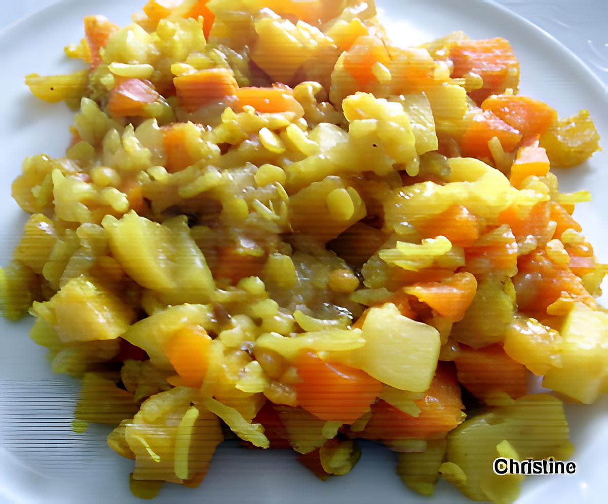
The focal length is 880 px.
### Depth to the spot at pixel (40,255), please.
The camera is 18 centimeters from the spot at pixel (40,255).

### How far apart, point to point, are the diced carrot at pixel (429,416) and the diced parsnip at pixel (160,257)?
approx 6 centimeters

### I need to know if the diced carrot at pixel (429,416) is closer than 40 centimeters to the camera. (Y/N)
Y

